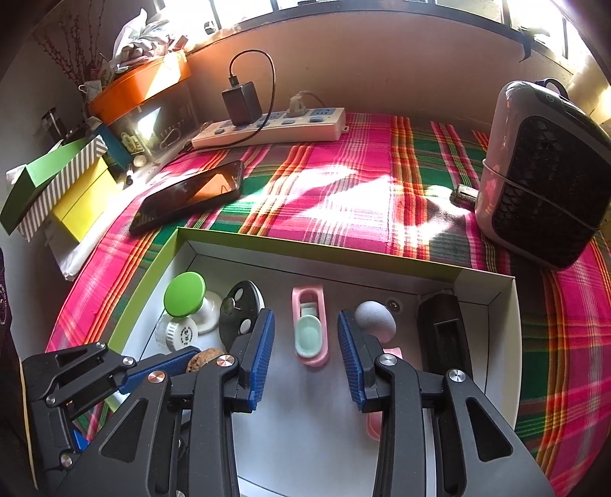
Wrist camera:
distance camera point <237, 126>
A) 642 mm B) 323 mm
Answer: B) 323 mm
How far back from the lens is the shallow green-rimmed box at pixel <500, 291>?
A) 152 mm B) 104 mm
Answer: B) 104 mm
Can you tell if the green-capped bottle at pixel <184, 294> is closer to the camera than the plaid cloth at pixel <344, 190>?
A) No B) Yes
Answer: B) Yes
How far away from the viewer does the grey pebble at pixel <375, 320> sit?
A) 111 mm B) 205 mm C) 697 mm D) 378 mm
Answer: A) 111 mm
